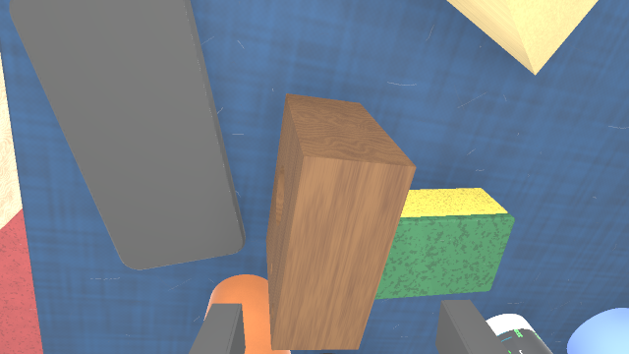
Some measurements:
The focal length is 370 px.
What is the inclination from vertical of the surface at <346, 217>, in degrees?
90°
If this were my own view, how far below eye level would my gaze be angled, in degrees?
61°
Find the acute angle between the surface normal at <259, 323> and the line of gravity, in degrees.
84°
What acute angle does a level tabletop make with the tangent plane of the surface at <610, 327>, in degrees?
90°
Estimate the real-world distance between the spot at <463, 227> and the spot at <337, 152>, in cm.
11.1 centimeters
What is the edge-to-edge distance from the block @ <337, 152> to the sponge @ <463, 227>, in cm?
0.9 centimeters
